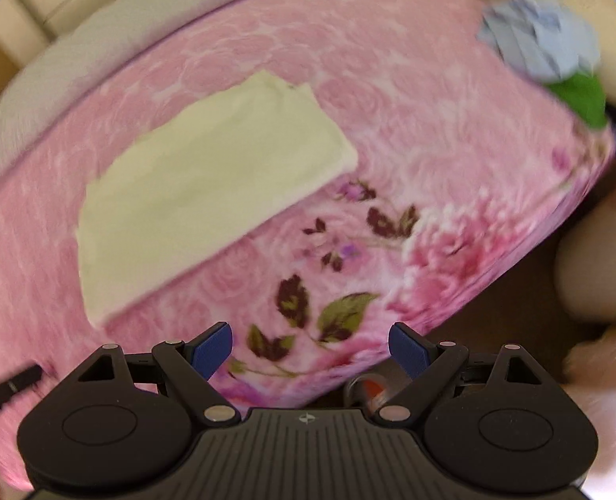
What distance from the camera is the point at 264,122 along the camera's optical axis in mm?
425

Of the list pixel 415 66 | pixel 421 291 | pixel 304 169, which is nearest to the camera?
pixel 421 291

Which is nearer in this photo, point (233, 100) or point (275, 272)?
point (275, 272)

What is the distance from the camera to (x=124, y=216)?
416 millimetres

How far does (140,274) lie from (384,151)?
0.391m

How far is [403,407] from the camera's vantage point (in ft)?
0.193

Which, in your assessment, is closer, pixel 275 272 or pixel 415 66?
pixel 275 272

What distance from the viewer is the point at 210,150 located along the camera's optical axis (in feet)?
1.408

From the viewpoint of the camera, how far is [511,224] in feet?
1.077

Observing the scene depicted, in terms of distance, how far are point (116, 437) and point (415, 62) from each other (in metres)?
0.622

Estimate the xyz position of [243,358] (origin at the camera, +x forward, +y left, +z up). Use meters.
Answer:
(0.327, 0.077, -0.128)

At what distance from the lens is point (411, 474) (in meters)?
0.038

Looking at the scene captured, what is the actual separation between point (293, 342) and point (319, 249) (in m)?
0.115

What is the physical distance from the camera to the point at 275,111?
0.426 m

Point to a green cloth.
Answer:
(583,98)

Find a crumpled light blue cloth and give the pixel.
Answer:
[540, 36]

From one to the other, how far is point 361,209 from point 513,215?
0.218 metres

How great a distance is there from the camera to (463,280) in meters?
0.323

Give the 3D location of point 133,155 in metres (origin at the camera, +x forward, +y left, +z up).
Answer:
(0.465, 0.329, 0.182)
